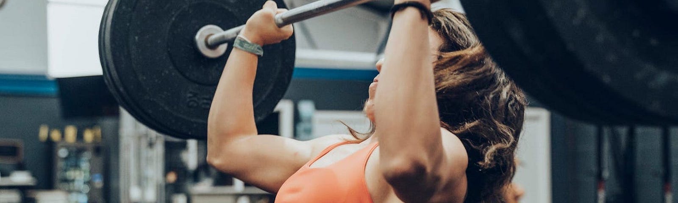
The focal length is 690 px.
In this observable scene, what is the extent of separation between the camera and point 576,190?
605cm

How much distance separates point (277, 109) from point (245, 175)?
4.28 m

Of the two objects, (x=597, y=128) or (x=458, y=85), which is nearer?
(x=458, y=85)

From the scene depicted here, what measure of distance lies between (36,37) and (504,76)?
5.91 metres

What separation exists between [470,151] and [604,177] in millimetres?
3902

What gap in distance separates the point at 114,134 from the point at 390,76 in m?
8.41

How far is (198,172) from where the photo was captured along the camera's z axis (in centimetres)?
635

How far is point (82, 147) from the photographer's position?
8570 mm

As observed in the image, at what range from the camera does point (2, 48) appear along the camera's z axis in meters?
6.12

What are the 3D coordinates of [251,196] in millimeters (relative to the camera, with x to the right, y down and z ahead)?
(-789, 850, 6195)

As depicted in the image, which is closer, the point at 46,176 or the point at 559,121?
the point at 559,121

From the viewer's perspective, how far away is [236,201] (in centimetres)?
617

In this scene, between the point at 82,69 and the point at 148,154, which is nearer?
the point at 82,69

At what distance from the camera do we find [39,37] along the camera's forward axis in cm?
645

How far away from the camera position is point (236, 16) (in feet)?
6.11

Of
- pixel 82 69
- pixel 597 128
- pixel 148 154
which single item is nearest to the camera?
pixel 82 69

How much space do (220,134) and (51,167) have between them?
7.80m

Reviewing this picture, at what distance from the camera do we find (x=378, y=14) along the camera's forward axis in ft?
23.9

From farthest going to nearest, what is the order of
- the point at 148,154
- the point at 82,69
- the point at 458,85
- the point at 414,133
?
the point at 148,154 > the point at 82,69 > the point at 458,85 > the point at 414,133

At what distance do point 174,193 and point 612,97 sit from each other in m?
5.87

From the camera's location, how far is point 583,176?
5.95m

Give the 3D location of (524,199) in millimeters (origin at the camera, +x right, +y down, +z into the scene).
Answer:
(1670, 887, 6219)

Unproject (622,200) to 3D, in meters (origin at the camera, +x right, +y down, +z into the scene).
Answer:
(1.91, 0.67, 4.66)
